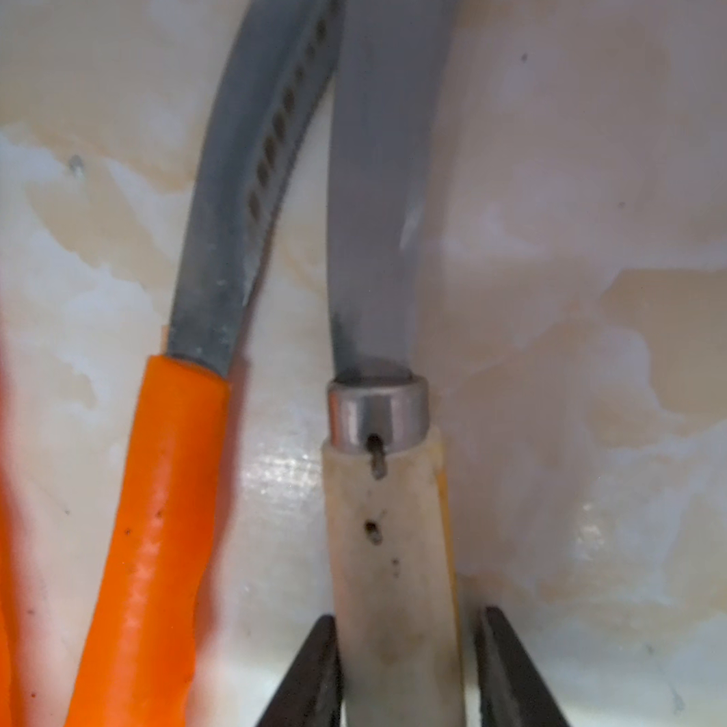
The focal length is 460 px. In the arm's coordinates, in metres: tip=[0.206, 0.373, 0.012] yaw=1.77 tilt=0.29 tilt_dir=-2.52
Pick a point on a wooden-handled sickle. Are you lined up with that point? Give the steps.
Wooden-handled sickle: pixel (387, 552)
Where the gripper would land: (414, 643)
Offset right in the image ≈ -0.002 m
Offset up in the image ≈ 0.028 m
Image right, in the arm's axes = (cos(yaw), sin(yaw)) = (cos(1.77), sin(1.77)) = (-0.198, 0.980)
Image up, in the arm's axes = (-sin(yaw), cos(yaw)) = (-0.980, -0.198)
Move = offset right * image right + offset up * image up = -0.002 * (-0.198, 0.980) + 0.028 * (-0.980, -0.198) = (-0.027, -0.008) m
New position = tip + move = (0.206, 0.373) + (-0.027, -0.008) = (0.179, 0.365) m
Distance to move = sqrt((-0.027)^2 + (-0.008)^2) = 0.028 m
Lined up (within 0.02 m)? 0.028 >= 0.02, so no
